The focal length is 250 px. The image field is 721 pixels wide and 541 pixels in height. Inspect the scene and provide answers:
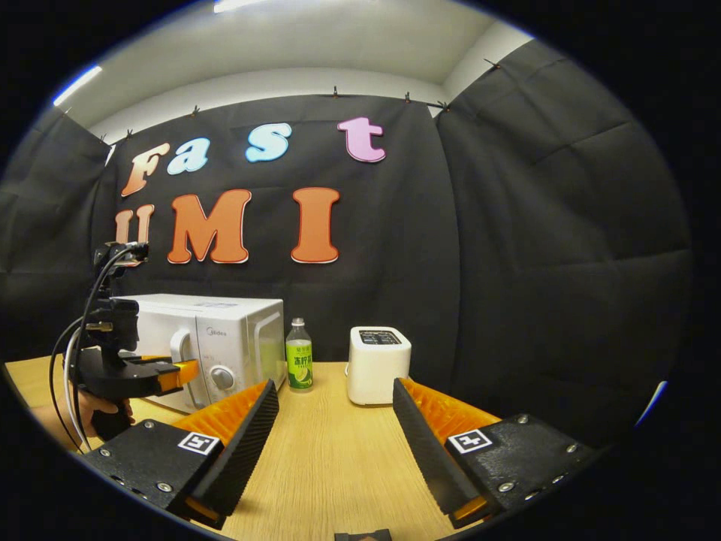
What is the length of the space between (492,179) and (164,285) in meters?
1.330

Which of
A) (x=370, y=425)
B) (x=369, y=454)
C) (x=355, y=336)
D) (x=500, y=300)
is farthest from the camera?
(x=500, y=300)

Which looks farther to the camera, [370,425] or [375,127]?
[375,127]

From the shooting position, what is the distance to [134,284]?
675 mm

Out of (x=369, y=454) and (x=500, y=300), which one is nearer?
(x=369, y=454)

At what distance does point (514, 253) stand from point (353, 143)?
73.9 cm

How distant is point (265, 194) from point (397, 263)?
54.6 cm

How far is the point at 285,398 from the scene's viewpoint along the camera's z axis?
46.2 centimetres

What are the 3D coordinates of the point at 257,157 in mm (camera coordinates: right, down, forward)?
(-383, -505, 764)

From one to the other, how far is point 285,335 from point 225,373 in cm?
46.0

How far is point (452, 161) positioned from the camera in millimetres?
850

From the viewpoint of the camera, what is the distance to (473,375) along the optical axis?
2.320ft

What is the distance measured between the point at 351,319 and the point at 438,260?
387mm

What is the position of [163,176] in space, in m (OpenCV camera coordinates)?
(-0.847, -0.491, 0.691)

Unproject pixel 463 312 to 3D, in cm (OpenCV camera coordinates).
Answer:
(37.6, 17.0, 79.6)

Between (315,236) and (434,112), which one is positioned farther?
(434,112)

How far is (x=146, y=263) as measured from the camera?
68.6cm

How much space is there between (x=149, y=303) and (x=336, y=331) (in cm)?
59.1

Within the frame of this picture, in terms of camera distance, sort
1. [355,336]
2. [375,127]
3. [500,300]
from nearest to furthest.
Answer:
[355,336]
[500,300]
[375,127]

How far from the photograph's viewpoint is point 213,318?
300 mm

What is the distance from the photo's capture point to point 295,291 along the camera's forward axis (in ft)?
2.529

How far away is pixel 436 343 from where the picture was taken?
0.814 meters

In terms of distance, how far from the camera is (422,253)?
823mm
